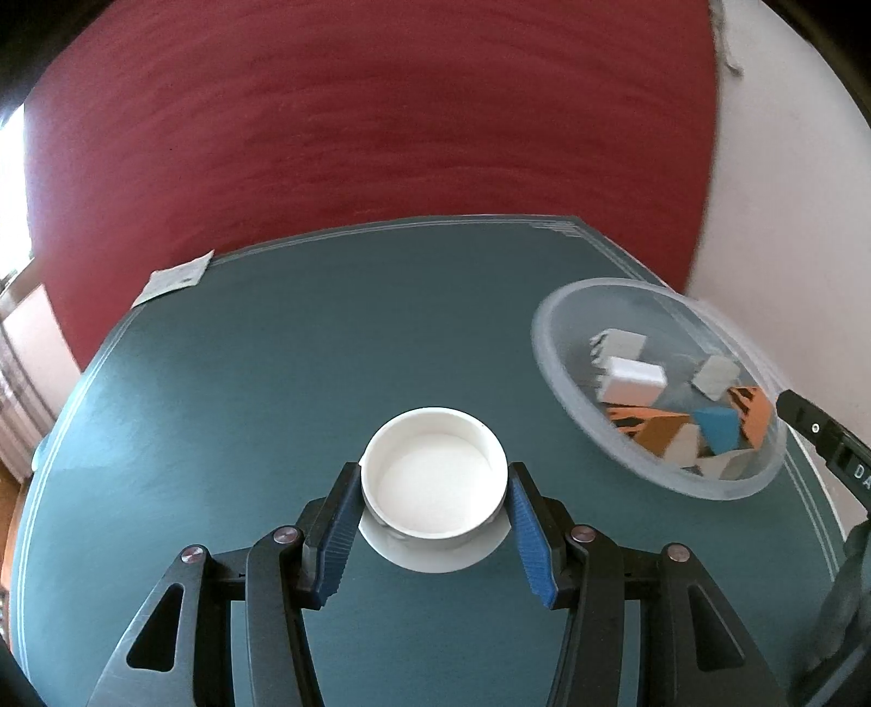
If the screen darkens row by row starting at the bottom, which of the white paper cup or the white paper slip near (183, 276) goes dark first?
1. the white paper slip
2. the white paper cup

2. the white paper cup

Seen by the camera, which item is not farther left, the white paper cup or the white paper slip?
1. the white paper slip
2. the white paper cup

2. the white paper cup

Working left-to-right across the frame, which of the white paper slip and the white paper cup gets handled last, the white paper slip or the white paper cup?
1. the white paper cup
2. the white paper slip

1. the white paper cup

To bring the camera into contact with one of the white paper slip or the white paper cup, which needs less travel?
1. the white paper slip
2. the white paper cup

2. the white paper cup

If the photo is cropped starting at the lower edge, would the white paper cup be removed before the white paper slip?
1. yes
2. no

1. yes

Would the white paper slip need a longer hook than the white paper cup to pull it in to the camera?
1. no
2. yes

2. yes

